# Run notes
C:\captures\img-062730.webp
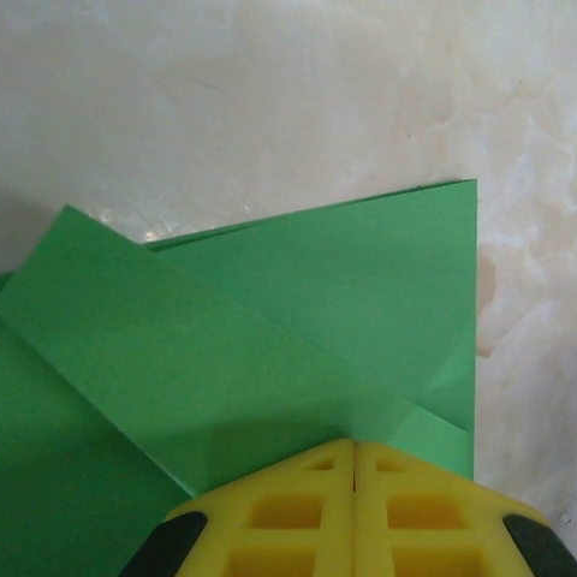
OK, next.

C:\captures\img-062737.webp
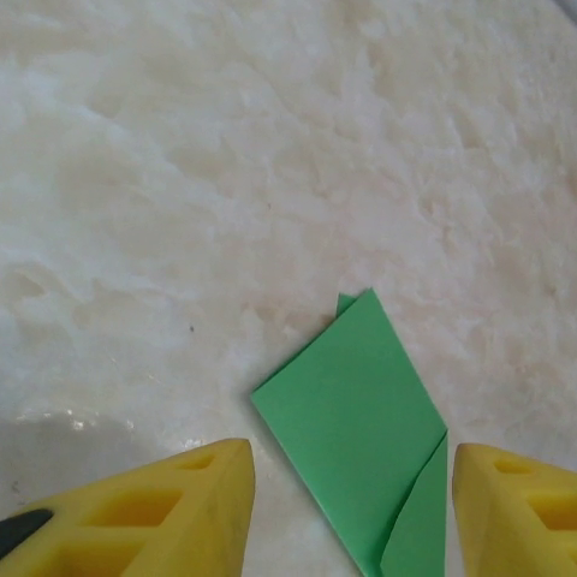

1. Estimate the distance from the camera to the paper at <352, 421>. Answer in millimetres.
Roughly 239 mm from the viewpoint.
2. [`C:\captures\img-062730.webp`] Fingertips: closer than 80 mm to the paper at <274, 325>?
yep
